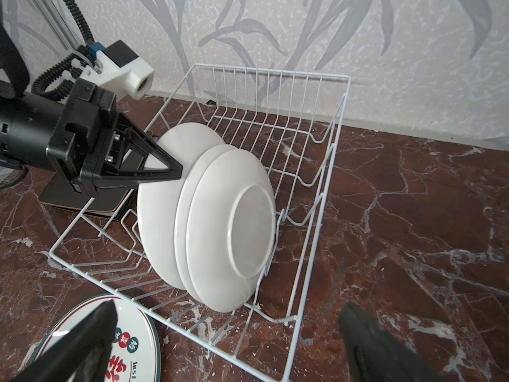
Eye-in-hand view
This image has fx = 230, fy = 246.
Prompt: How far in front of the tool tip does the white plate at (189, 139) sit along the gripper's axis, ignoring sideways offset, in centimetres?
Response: 20.8 centimetres

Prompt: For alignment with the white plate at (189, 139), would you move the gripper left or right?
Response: Left

